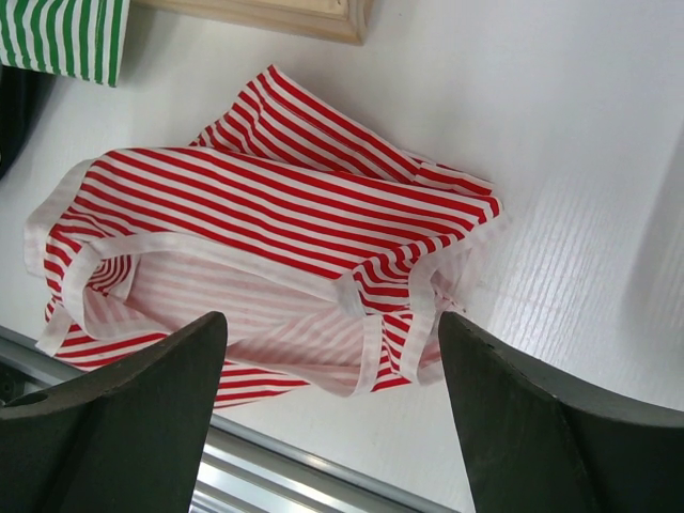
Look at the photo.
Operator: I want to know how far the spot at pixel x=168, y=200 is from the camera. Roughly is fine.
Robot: 11 in
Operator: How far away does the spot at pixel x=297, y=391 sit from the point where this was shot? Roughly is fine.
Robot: 13 in
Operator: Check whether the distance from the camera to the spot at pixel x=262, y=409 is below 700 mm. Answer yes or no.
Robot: yes
